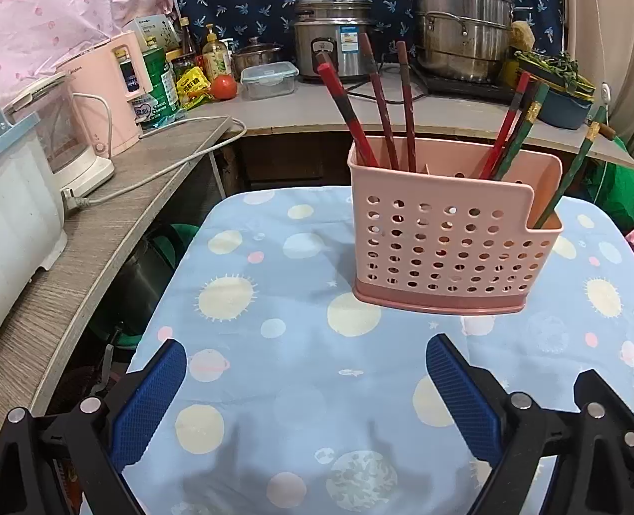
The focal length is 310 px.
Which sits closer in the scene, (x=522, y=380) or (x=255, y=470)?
(x=255, y=470)

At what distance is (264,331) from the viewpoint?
0.942 ft

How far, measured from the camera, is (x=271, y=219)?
0.410m

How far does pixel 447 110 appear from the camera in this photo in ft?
1.927

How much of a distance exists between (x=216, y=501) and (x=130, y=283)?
0.426m

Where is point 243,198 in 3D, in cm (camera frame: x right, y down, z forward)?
(-11.3, -9.1, 45.9)

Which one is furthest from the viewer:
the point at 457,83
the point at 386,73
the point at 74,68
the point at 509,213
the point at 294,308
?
the point at 386,73

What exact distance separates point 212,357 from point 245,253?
14.1 cm

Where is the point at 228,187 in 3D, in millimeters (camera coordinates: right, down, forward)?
(-235, -185, 779)

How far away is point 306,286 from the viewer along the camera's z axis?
12.70 inches

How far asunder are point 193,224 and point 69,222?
0.370m

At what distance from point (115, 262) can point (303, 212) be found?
25.0 cm

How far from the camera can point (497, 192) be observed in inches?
7.11

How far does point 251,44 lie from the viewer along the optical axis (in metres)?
0.845

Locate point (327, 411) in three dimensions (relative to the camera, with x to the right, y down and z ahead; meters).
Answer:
(0.010, 0.124, 0.226)

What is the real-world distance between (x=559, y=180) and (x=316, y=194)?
1.059ft

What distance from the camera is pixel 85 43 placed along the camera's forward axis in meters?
0.467

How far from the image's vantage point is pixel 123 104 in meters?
0.480

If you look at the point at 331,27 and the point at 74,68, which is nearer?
the point at 74,68

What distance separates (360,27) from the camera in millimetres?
643

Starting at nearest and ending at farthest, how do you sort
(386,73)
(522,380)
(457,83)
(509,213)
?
(509,213) < (522,380) < (457,83) < (386,73)

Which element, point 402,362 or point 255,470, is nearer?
point 255,470

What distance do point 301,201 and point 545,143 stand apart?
545mm
